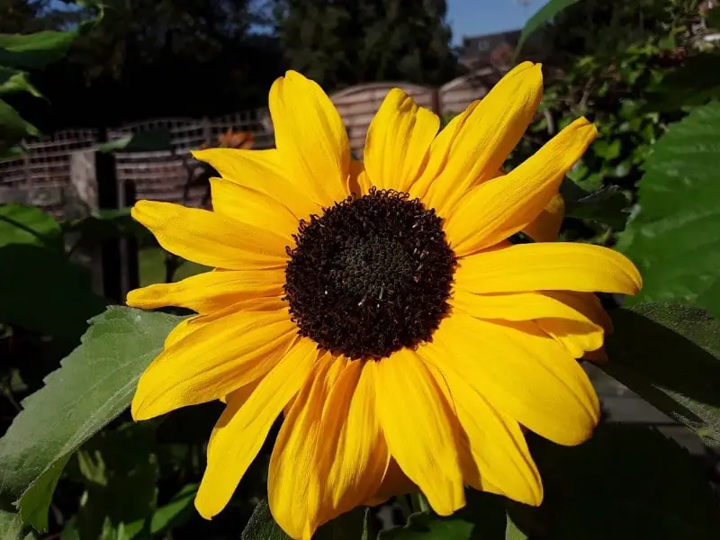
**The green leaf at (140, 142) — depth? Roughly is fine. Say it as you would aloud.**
one hundred twenty-seven centimetres

